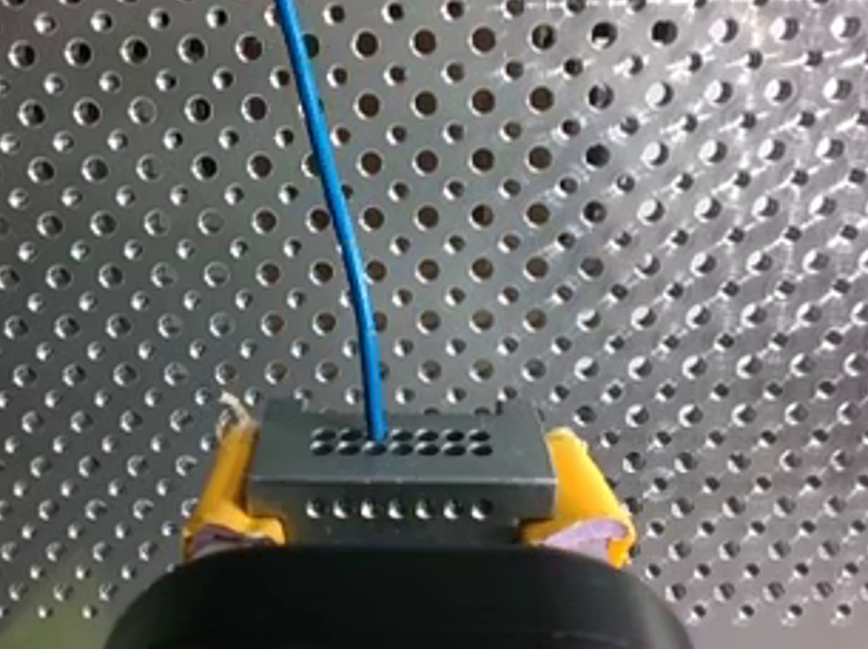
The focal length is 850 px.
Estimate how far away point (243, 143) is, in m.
0.307
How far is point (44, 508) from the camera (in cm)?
36.3
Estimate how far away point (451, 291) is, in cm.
32.6
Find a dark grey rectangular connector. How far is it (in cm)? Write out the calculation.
Position in the image: (448, 485)
Edge pixels: (251, 472), (553, 472)
Apparent size = 553 - 251 = 302 px
Real size ≈ 4.4 cm
Distance from the camera = focal length · real size / apparent size = 850 · 4.4 / 302 = 12.4 cm
